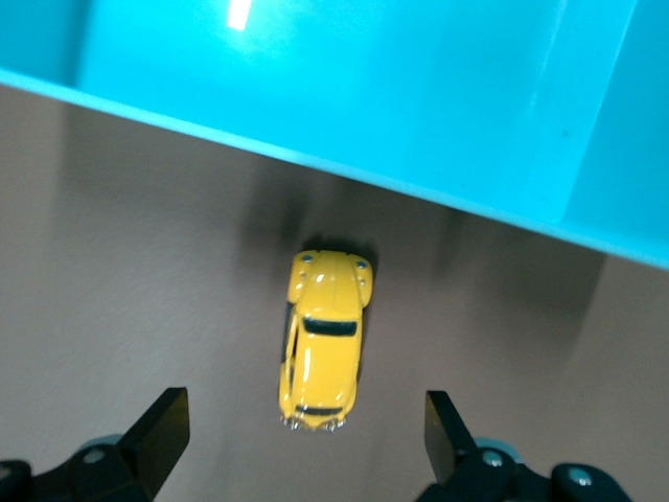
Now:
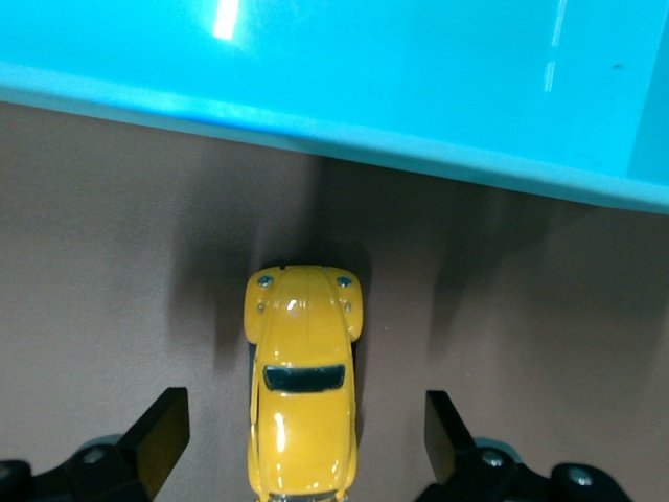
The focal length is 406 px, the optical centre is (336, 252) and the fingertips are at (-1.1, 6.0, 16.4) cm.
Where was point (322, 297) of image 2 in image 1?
[346, 274]
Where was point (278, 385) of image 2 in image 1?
[311, 329]
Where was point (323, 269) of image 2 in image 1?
[347, 255]
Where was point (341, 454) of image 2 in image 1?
[347, 384]
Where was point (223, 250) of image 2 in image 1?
[276, 231]
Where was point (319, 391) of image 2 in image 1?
[339, 336]
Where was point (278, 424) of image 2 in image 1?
[307, 356]
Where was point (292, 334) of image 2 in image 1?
[323, 297]
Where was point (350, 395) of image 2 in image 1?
[358, 343]
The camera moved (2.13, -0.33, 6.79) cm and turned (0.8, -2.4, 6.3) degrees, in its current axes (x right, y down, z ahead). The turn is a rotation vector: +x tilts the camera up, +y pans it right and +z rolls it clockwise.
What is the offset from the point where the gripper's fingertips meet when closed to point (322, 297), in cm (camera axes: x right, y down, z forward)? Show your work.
In image 1: (346, 274)
Lens distortion: small
Without the rotation = (346, 274) rotated by (-0.8, 2.4, -6.3) degrees = (366, 278)
Disparity in x = 366 - 322 = 44 px
Pixels from centre = 366 - 336 = 30 px
Depth = (focal length × move right - pixels from centre × move ahead) / disparity = (406 × 2.13 - 30 × 6.79) / 44 = (864.78 - 203.7) / 44 = 661.08 / 44 = 15.0 cm
Right of the camera = (x - centre x) × depth / focal length = (322 - 336) × 15.0 / 406 = -0.5 cm
Down from the camera = (y - centre y) × depth / focal length = (297 - 252) × 15.0 / 406 = 1.7 cm
From the fingertips = (right, down, depth) - fingertips = (-0.5, 1.7, 15.0) - (-1.1, 6.0, 16.4) = (0.6, -4.3, -1.4) cm
Between the fingers? no
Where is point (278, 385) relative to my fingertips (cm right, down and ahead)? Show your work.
In image 1: (311, 329)
Lens distortion: small
Without the rotation = (311, 329) rotated by (-0.8, 2.4, -6.3) degrees = (337, 336)
Disparity in x = 337 - 278 = 59 px
Pixels from centre = 337 - 336 = 1 px
Depth = (focal length × move right - pixels from centre × move ahead) / disparity = (406 × 2.13 - 1 × 6.79) / 59 = (864.78 - 6.79) / 59 = 857.99 / 59 = 14.5 cm
Right of the camera = (x - centre x) × depth / focal length = (278 - 336) × 14.5 / 406 = -2.1 cm
Down from the camera = (y - centre y) × depth / focal length = (385 - 252) × 14.5 / 406 = 4.8 cm
From the fingertips = (right, down, depth) - fingertips = (-2.1, 4.8, 14.5) - (-1.1, 6.0, 16.4) = (-1.0, -1.2, -1.9) cm
Between the fingers? maybe
